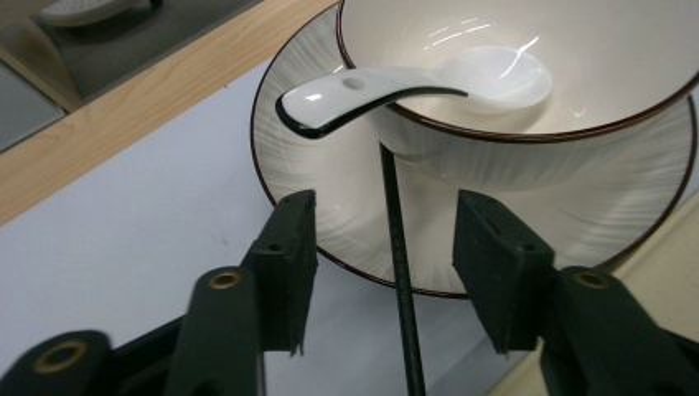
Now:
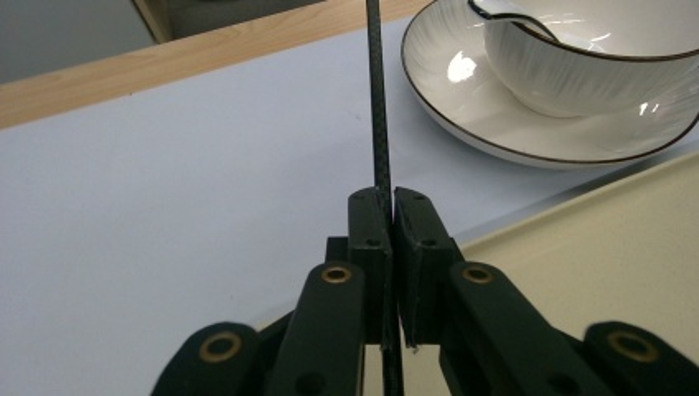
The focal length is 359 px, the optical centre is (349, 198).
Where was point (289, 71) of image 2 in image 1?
[128, 186]
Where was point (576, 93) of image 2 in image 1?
[510, 180]
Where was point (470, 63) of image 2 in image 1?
hidden
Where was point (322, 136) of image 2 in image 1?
[180, 287]
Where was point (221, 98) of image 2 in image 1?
[38, 256]
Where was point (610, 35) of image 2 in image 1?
[536, 39]
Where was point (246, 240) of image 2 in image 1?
out of view
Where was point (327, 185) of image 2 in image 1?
hidden
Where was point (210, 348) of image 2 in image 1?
on the gripper
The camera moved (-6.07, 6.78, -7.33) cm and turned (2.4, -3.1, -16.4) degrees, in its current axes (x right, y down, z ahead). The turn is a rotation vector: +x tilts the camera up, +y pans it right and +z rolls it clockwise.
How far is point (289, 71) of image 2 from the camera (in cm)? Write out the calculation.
Match in image 1: (128, 186)
Lens distortion: small
Without the rotation = (128, 186) rotated by (-2.4, 3.1, 16.4) degrees = (164, 144)
Parallax in x = 164 − 289 = -125 px
Pixels from centre = 164 − 349 = -185 px
Depth = (focal length × move right − pixels from centre × move ahead) / parallax = (359 × (-6.07) − (-185) × (-7.33)) / (-125) = (-2179.13 − 1356.05) / (-125) = -3535.18 / (-125) = 28.3 cm
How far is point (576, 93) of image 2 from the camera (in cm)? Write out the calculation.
Match in image 1: (510, 180)
Lens distortion: small
Without the rotation = (510, 180) rotated by (-2.4, 3.1, 16.4) degrees = (530, 245)
Parallax in y = 245 − 93 = 152 px
Pixels from centre = 245 − 198 = 47 px
Depth = (focal length × move down − pixels from centre × move ahead) / parallax = (359 × 6.78 − 47 × (-7.33)) / 152 = (2434.02 − (-344.51)) / 152 = 2778.53 / 152 = 18.3 cm
